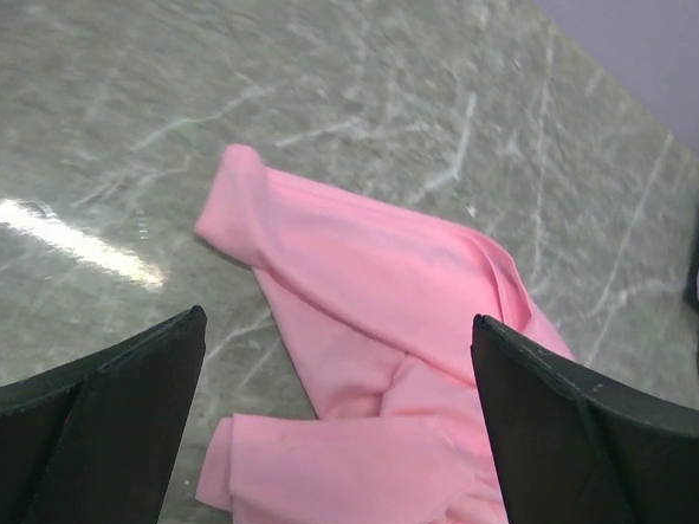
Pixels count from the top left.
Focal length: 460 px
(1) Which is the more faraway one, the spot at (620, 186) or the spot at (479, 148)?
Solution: spot at (620, 186)
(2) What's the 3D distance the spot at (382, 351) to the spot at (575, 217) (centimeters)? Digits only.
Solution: 29
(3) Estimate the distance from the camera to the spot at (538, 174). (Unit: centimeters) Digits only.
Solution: 50
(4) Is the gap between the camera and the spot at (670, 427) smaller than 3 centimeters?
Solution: No
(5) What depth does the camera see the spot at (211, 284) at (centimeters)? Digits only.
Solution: 33
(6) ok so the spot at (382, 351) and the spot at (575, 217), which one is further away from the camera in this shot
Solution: spot at (575, 217)
